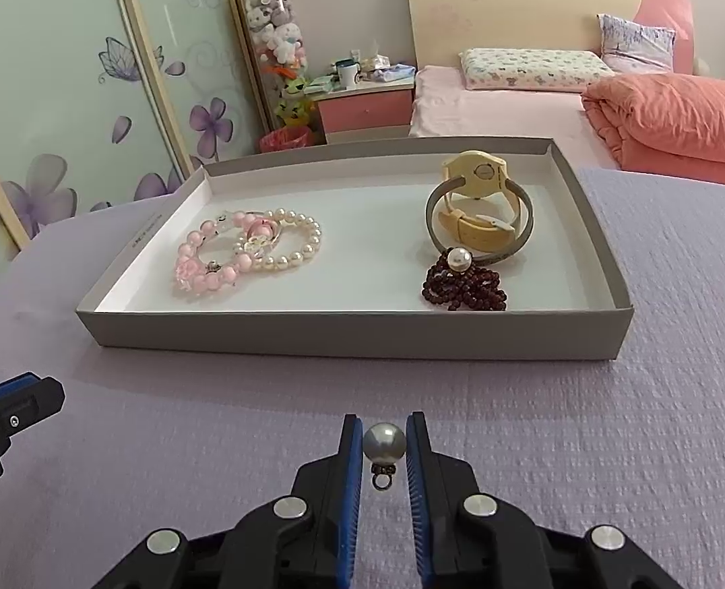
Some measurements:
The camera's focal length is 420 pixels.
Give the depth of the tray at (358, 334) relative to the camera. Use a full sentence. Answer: The distance between the camera and the tray at (358, 334) comes out to 19.3 centimetres.
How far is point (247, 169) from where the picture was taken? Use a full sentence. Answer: From where the picture was taken, point (247, 169) is about 37.6 centimetres away.
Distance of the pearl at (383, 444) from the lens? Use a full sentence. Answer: The distance from the camera to the pearl at (383, 444) is 11.5 centimetres.
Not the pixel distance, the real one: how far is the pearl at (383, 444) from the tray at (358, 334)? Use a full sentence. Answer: Taking depth into account, the pearl at (383, 444) and the tray at (358, 334) are 8.2 centimetres apart.
